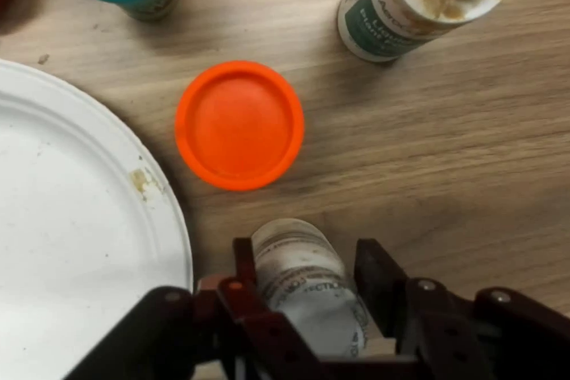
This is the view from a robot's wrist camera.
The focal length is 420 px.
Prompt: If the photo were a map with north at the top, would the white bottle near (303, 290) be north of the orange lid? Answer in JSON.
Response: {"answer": "no"}

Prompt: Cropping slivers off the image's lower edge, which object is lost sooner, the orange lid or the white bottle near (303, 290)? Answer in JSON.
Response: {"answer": "the white bottle"}

